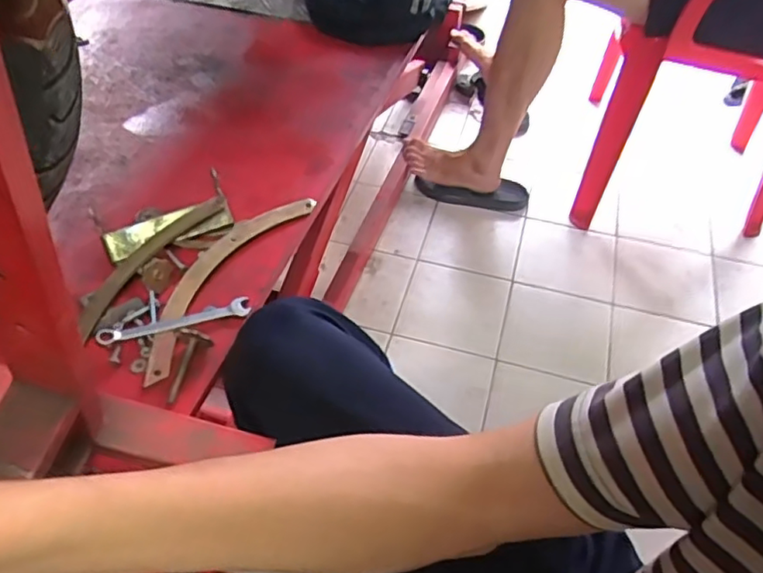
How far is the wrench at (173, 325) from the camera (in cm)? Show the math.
Edges: (96, 341), (248, 305)
Actual size parallel to the image plane ≈ 14.1 cm
Size in the image = √((248 − 96)² + (341 − 305)²) = 156 px
Focal length ≈ 610 px
Distance from the camera = focal length × actual size ÷ size in the image = 610 × 14.1 ÷ 156 = 55.1 cm
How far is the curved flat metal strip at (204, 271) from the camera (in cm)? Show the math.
Edges: (308, 198), (143, 387)
Actual size parallel to the image plane ≈ 24.4 cm
Size in the image = √((308 − 143)² + (387 − 198)²) = 251 px
Distance from the camera = focal length × actual size ÷ size in the image = 610 × 24.4 ÷ 251 = 59.3 cm
